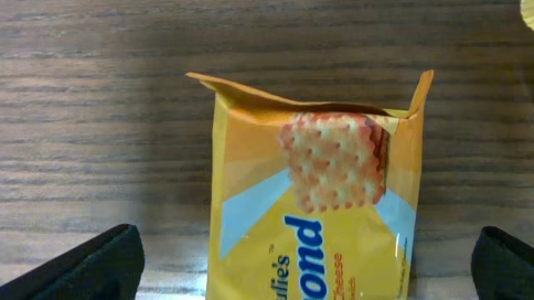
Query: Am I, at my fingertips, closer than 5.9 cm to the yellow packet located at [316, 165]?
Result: Yes
